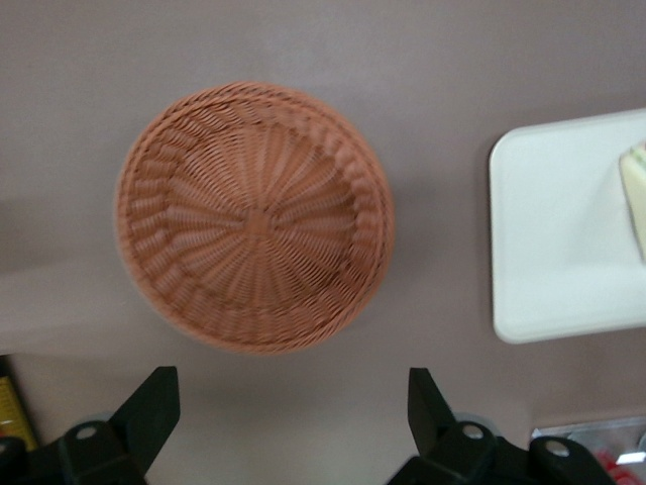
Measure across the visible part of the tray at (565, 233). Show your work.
Real size ≈ 27.2 cm
Opposite edges: (566, 120), (572, 335)
Size in the image = sqrt((572 - 566)^2 + (335 - 120)^2) = 215 px
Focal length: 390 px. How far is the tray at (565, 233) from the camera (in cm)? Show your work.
Distance from the camera = focal length * real size / size in the image = 390 * 27.2 / 215 = 49.3 cm
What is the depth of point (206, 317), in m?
0.46
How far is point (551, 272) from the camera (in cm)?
48.7
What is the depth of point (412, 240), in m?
0.47
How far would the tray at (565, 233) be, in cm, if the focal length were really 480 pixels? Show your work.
Distance from the camera = focal length * real size / size in the image = 480 * 27.2 / 215 = 60.7 cm
